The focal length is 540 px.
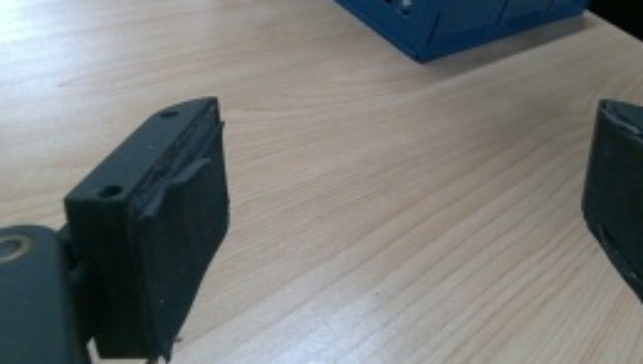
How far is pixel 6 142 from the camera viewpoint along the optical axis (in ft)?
0.823

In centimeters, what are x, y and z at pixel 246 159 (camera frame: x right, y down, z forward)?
(-3.7, -1.1, 27.0)

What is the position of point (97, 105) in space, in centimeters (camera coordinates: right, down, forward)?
(-11.1, -3.9, 27.9)

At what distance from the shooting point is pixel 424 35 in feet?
1.174

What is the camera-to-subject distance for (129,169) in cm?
7.9

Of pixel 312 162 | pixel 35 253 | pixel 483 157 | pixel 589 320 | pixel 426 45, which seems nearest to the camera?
pixel 35 253

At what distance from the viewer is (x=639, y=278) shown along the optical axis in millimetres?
87

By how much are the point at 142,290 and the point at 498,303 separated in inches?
7.54

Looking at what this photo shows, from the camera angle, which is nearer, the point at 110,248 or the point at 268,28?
the point at 110,248

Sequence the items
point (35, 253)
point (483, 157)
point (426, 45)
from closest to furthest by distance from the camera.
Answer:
point (35, 253)
point (483, 157)
point (426, 45)

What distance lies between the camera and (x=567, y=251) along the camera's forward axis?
0.264 meters

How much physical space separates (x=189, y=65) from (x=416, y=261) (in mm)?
174

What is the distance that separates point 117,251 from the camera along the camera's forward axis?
74 mm

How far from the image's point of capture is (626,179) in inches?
3.47

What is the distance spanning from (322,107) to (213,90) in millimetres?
62

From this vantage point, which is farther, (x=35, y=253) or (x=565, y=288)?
(x=565, y=288)

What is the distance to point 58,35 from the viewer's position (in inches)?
12.34

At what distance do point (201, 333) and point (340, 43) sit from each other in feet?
0.752

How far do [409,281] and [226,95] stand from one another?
14.6 centimetres

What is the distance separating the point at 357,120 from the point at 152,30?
139 millimetres

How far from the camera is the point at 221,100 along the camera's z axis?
0.981 feet

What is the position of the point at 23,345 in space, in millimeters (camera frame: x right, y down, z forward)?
(-30, 16, 58)

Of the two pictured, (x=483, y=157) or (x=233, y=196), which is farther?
(x=483, y=157)
